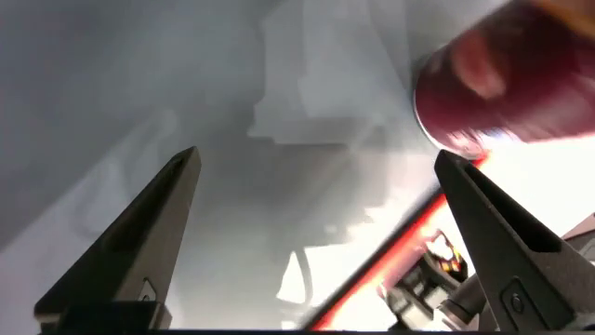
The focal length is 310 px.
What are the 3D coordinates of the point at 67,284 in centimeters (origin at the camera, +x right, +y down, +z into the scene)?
(-5.0, 2.5, 6.8)

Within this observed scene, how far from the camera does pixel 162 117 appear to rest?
0.166 m

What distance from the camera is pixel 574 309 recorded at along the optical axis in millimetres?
64

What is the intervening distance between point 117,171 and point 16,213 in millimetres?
55

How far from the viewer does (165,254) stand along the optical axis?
0.305ft

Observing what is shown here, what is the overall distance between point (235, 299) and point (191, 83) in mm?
121

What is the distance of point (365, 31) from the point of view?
0.576 ft

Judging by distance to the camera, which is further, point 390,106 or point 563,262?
point 390,106

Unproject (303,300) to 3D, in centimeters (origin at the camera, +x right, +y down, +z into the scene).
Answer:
(0.5, 7.1, 17.0)

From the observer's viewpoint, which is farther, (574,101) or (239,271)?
(239,271)

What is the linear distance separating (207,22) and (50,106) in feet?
0.311

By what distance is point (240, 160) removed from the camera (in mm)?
169

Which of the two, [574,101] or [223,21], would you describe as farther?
[223,21]

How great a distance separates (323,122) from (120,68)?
114 millimetres

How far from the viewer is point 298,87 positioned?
17.2cm

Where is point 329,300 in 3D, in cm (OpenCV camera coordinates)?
(2.0, 7.3, 17.3)

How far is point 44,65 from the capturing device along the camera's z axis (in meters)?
0.162

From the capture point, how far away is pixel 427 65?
170 millimetres

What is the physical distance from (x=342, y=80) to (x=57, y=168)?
16.2 centimetres

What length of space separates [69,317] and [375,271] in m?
0.150

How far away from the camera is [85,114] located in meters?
0.163
